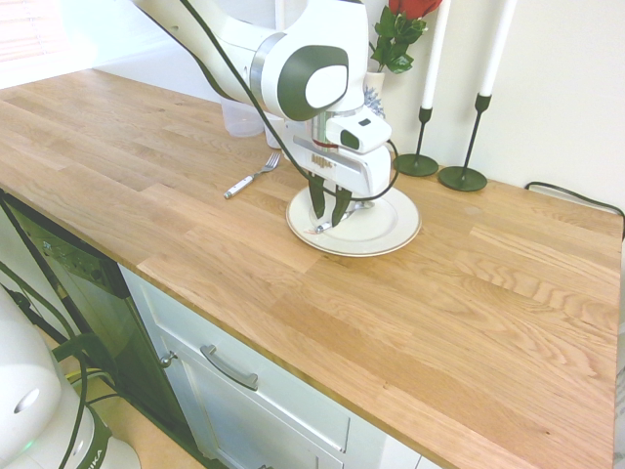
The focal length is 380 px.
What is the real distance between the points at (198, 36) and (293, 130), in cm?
21.2
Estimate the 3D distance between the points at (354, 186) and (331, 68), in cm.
18.6
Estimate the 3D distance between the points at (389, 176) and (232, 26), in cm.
28.2
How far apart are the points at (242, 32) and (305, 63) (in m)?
0.10
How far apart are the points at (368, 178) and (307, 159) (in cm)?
12.5
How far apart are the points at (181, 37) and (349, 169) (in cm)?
27.3
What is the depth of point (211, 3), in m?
0.43
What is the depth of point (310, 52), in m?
0.41
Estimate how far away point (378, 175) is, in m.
0.54
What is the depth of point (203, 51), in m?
0.45
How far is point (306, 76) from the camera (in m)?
0.41
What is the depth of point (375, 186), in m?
0.54
